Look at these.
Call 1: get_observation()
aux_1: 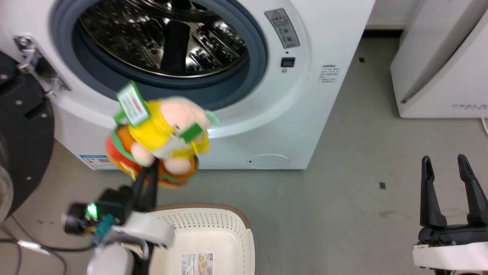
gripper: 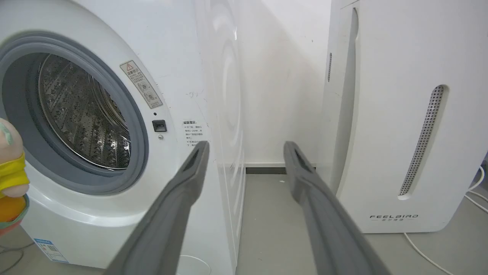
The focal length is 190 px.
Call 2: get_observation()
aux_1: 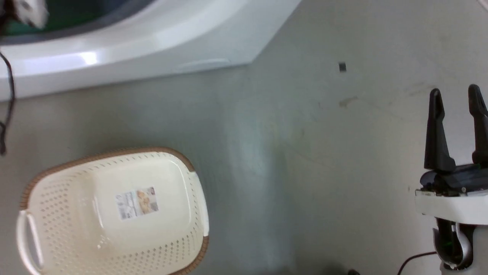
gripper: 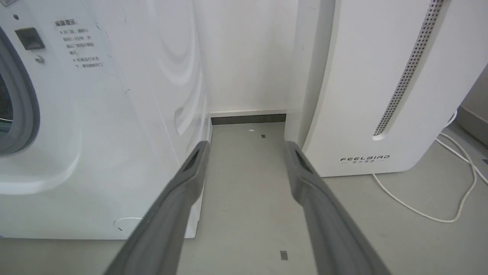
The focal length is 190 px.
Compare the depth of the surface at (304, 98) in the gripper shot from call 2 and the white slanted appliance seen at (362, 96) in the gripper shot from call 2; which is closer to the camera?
the white slanted appliance seen at (362, 96) in the gripper shot from call 2
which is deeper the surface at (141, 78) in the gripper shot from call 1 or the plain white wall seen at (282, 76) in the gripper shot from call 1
the plain white wall seen at (282, 76) in the gripper shot from call 1
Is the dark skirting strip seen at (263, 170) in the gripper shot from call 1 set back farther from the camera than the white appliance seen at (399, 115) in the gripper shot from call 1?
yep
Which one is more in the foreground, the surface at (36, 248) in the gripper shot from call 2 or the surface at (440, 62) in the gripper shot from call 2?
the surface at (440, 62) in the gripper shot from call 2
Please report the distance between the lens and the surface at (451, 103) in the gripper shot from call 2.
42 cm
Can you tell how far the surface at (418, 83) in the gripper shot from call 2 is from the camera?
38 cm
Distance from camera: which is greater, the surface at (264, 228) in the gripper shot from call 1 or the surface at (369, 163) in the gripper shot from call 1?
the surface at (264, 228) in the gripper shot from call 1
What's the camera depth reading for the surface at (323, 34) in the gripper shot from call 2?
37 cm
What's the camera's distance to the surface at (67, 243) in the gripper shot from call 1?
50 cm
